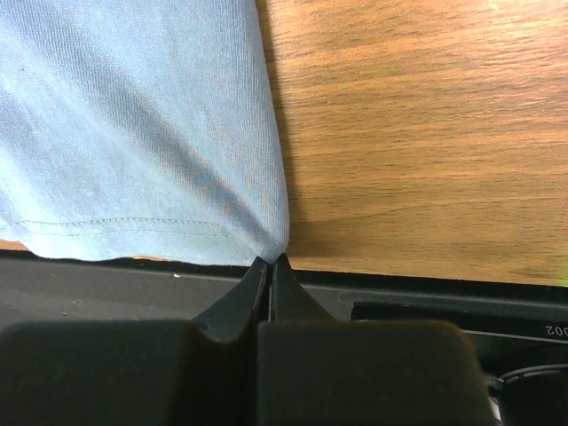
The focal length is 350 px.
Looking through the camera, the spot at pixel [240, 209] is about 0.13 meters away.
The spot at pixel [391, 143] sits 0.10 meters from the camera.
From where the picture was taken, the spot at pixel [415, 117] is about 0.10 meters away.
